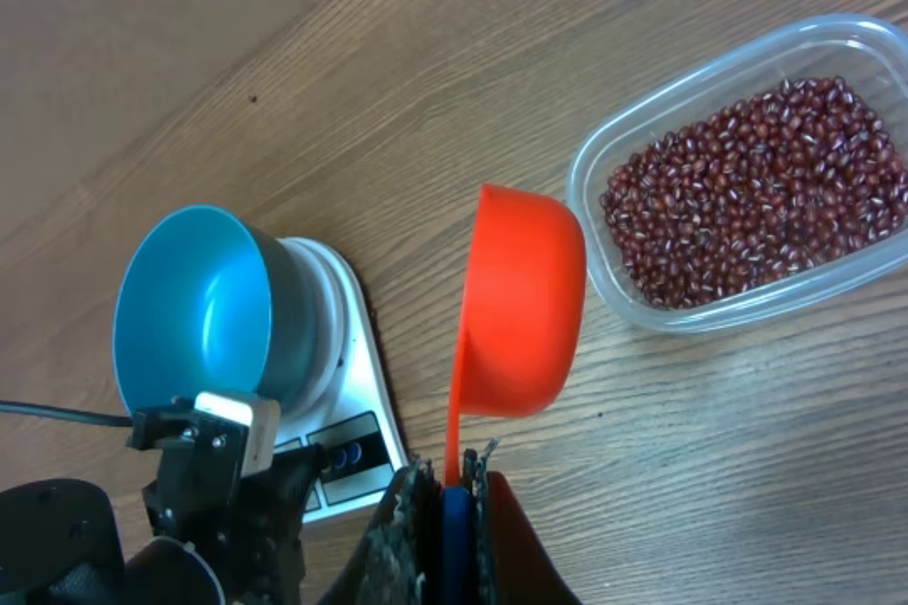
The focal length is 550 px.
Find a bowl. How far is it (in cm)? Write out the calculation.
Location: (855, 47)
Endpoints: (713, 61), (824, 298)
Apparent span = sqrt((824 - 713)^2 + (298 - 61)^2) = 262 px
Real span: about 12.2 cm
Distance = focal length * real span / apparent span = 550 * 12.2 / 262 = 25.6 cm
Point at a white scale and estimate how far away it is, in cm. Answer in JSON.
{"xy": [340, 412], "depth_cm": 40.0}
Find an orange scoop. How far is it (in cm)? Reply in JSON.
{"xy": [518, 328], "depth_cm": 11.0}
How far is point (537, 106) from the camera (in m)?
0.379
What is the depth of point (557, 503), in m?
0.341
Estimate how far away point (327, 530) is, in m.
0.420
